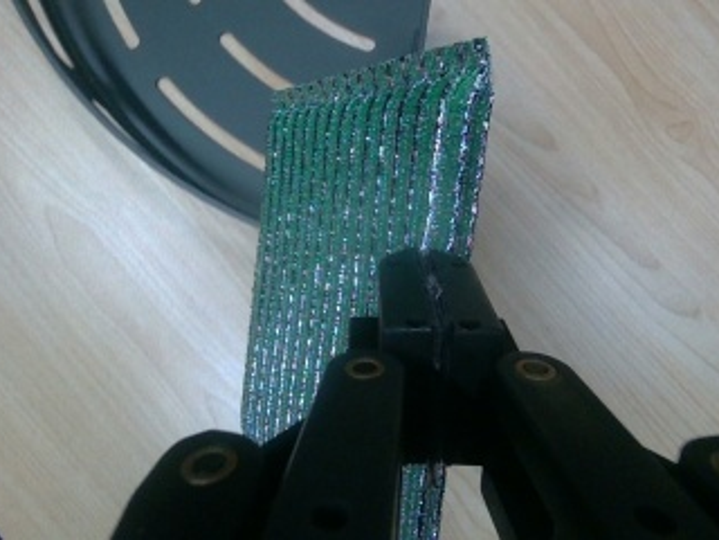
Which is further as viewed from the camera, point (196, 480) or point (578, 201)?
point (578, 201)

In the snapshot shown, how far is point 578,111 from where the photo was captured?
0.255 meters

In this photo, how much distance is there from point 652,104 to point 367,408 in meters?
0.268

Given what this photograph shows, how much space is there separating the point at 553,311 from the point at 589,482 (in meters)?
0.218

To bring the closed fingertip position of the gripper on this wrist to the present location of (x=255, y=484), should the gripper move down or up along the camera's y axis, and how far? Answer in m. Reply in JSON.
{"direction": "down", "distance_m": 0.018}

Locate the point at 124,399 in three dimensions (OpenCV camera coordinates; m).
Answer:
(-0.121, 0.067, 0.255)

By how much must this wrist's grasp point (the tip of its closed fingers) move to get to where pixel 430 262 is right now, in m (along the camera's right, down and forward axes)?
(0.004, -0.008, -0.004)

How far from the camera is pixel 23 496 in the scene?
254 millimetres

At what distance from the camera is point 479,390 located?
7.8 cm

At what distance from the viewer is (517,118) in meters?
0.256

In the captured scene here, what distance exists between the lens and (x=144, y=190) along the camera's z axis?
0.256 meters

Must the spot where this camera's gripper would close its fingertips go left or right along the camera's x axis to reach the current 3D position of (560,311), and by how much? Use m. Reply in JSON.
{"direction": "right", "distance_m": 0.094}

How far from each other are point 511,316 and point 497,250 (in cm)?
3.5

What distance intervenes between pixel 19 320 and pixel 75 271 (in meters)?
0.039

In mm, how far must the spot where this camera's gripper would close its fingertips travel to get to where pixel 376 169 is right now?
40

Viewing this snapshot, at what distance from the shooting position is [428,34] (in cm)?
25.6

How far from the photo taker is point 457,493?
0.254 m

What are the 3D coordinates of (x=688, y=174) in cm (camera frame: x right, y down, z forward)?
(17.6, -5.1, 25.5)

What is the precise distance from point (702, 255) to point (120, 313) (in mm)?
308

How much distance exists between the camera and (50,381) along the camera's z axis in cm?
25.5

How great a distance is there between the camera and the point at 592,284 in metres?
0.254

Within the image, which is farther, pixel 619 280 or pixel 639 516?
pixel 619 280

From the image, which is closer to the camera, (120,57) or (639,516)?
(639,516)

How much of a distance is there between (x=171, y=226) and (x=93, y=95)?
2.82 inches

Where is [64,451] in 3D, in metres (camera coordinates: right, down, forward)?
(-0.152, 0.093, 0.255)
